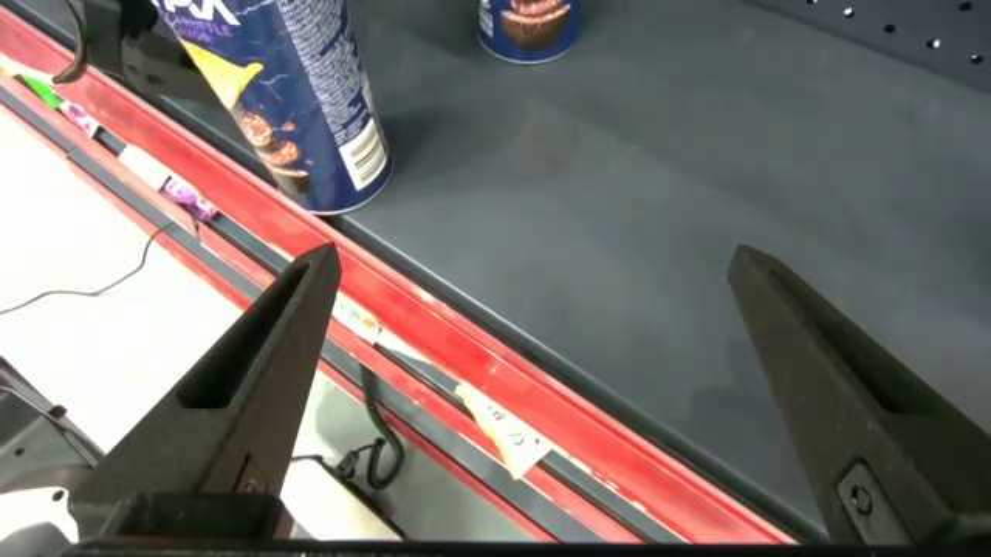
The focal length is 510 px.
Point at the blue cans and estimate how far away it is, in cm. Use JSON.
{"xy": [310, 93], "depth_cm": 19.6}
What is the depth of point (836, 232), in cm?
25.7
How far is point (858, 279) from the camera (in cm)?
24.5
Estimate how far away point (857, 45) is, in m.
0.32
